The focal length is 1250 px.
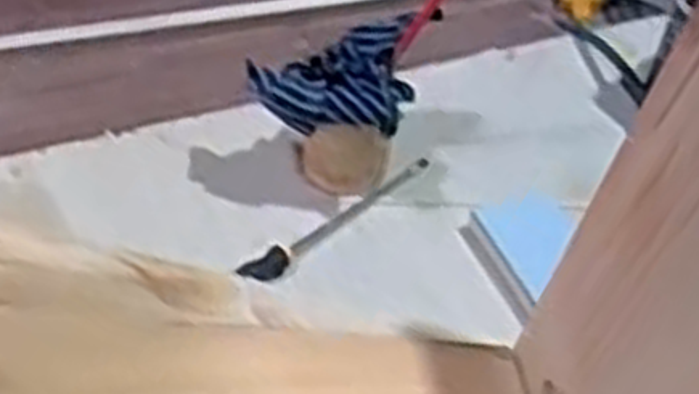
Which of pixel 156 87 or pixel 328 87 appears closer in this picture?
pixel 328 87

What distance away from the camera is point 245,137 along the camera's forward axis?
0.93m

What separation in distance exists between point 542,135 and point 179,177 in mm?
280

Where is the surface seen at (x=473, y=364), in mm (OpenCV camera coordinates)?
(68, 91, 691)

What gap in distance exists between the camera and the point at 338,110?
82.6 cm

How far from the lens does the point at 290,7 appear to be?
1035 mm

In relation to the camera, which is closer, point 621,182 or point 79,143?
point 621,182

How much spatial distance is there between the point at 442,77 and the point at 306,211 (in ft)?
0.59

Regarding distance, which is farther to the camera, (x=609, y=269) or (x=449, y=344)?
(x=449, y=344)

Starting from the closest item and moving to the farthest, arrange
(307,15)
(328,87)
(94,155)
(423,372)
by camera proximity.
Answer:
(423,372), (328,87), (94,155), (307,15)

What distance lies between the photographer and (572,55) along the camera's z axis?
3.386 feet

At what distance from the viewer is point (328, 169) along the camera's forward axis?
89.5 cm

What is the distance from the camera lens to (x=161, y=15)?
102.0 cm

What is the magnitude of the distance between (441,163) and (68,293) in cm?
35.4

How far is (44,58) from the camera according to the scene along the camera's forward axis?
974 mm

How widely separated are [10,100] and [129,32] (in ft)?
0.37

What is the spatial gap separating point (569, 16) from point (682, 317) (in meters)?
0.55

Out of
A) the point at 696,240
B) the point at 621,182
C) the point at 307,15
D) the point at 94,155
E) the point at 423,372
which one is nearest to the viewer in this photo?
the point at 696,240

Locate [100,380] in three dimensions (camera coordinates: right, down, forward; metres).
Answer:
(-0.123, 0.090, 0.616)

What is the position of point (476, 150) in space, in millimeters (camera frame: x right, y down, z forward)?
(95, -35, 948)

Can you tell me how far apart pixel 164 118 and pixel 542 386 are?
42.2 cm

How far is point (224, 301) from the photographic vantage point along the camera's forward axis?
691mm

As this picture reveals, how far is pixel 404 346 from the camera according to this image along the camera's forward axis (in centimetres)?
68.8
